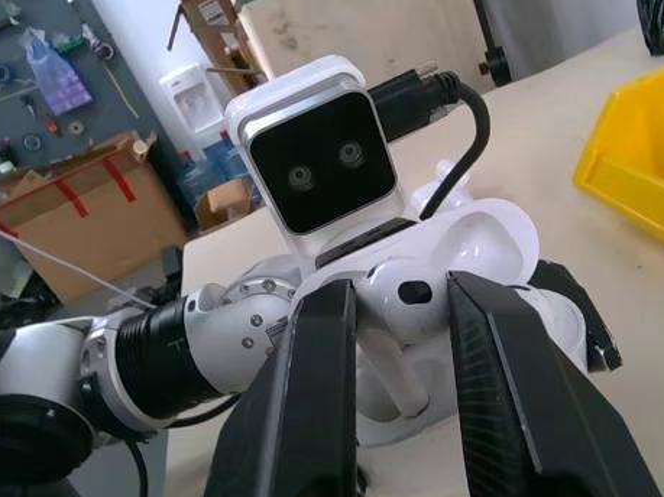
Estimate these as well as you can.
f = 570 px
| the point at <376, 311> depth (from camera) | 10.0 cm. |
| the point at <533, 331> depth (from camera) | 7.4 cm. |
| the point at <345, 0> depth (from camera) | 110.2 cm. |
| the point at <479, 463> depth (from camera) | 7.2 cm. |
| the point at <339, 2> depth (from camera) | 110.2 cm. |
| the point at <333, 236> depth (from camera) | 20.0 cm. |
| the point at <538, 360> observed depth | 6.8 cm. |
